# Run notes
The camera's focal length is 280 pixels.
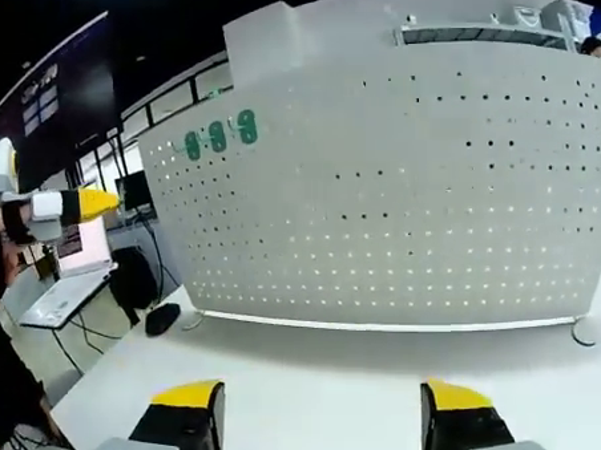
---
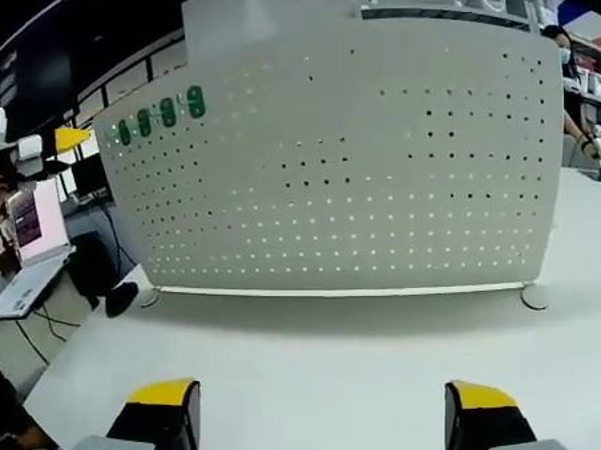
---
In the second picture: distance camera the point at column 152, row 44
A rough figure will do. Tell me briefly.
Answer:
It's about 300 centimetres away.
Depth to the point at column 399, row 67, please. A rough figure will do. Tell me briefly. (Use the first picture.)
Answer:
I'd estimate 25 centimetres.
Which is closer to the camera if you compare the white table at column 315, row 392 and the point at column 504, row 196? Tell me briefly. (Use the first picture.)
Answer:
The nearer one is the point at column 504, row 196.
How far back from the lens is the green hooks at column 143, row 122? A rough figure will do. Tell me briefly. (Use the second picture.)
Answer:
36 centimetres or so.
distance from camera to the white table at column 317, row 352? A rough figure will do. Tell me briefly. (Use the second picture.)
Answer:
Roughly 32 centimetres from the viewpoint.
